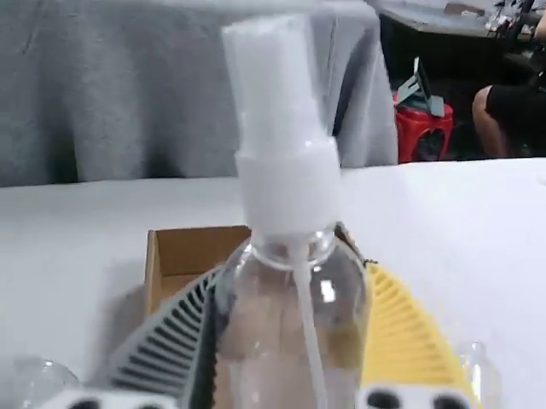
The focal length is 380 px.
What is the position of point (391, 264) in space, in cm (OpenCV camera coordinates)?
(11.5, 5.7, 37.5)

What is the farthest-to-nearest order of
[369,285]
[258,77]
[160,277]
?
[160,277] > [369,285] > [258,77]

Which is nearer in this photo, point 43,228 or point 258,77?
point 258,77

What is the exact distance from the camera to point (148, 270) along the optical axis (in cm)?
25.3

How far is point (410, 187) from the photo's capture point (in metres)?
0.508

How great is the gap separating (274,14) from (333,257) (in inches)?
12.70

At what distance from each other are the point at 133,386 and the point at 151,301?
0.170 metres

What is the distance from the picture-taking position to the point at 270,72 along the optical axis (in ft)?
0.258

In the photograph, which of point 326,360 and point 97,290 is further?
point 97,290

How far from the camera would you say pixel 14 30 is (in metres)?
0.316

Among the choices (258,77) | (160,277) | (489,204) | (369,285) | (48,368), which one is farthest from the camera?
(489,204)

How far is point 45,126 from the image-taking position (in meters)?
0.367

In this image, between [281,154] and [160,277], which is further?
[160,277]

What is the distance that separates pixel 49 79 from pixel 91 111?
0.135 feet

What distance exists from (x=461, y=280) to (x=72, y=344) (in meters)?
0.340

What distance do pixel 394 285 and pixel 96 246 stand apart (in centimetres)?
30.8

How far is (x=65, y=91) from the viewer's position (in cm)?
34.9

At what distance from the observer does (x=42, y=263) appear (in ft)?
1.058

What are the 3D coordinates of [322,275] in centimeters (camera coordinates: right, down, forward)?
(1.2, 1.7, 9.3)

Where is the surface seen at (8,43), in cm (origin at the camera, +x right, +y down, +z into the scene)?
(-22.2, -13.6, 32.1)

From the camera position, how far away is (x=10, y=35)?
318 mm

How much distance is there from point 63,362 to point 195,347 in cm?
22.0

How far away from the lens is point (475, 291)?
36.6cm
